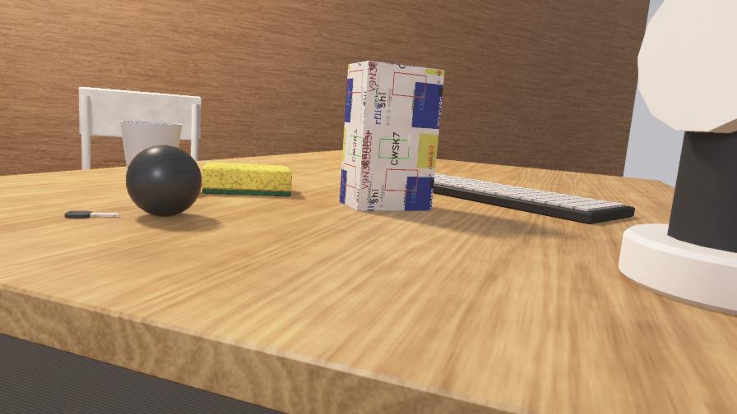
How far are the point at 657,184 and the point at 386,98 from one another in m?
0.972

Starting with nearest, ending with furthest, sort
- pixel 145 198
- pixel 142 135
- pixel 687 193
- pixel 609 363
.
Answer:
pixel 609 363 < pixel 687 193 < pixel 145 198 < pixel 142 135

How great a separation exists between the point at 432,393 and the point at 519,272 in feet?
0.670

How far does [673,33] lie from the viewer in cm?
36.6

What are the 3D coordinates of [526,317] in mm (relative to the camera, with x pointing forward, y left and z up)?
(301, -90, -63)

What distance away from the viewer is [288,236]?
1.486 feet

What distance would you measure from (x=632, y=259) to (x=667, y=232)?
0.128 feet

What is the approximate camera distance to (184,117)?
6.749 ft

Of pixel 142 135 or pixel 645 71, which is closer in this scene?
pixel 645 71

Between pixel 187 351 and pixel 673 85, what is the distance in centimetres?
35.2

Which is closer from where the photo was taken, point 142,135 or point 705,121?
point 705,121

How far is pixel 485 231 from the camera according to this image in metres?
0.543

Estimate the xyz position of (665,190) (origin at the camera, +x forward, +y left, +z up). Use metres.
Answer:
(1.146, -0.642, 0.036)

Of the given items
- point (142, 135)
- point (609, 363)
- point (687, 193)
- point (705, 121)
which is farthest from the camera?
point (142, 135)

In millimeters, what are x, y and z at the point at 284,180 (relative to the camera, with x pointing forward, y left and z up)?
(666, 106, 34)

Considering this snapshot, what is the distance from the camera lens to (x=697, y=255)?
341mm

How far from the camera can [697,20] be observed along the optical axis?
0.349 meters

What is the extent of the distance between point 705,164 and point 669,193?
815mm

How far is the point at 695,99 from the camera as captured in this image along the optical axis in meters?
0.350

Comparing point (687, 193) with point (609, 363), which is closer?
point (609, 363)

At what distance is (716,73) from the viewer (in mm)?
336

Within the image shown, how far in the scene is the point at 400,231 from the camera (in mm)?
511

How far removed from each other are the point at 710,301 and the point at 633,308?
2.02 inches
